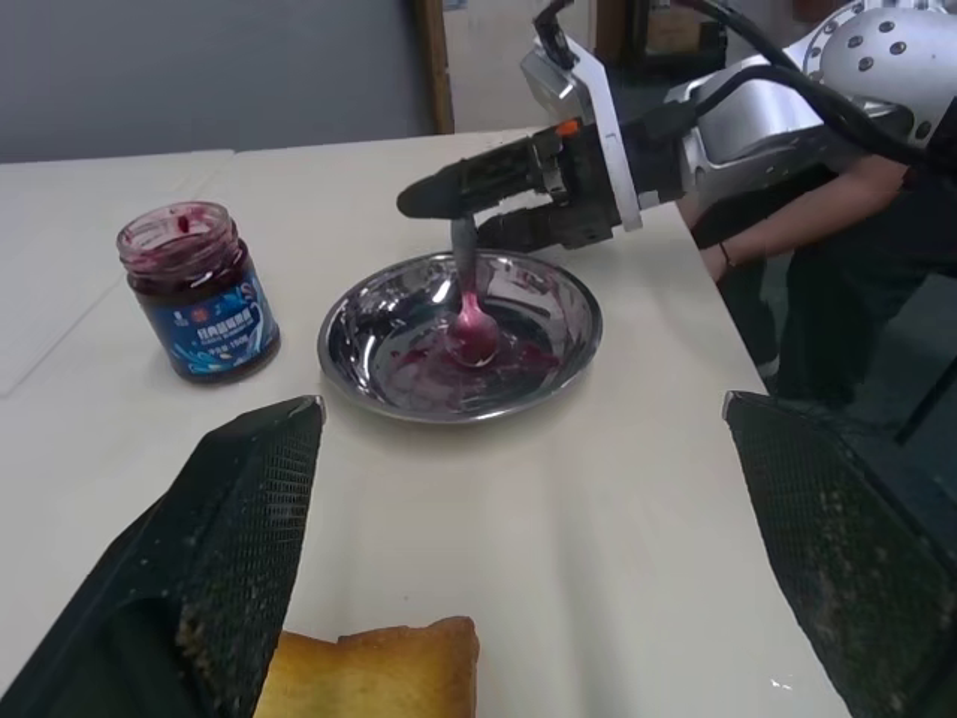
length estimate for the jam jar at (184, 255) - 3.5 in.
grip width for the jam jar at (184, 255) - 2.1 in.
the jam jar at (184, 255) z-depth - 10.3 in.
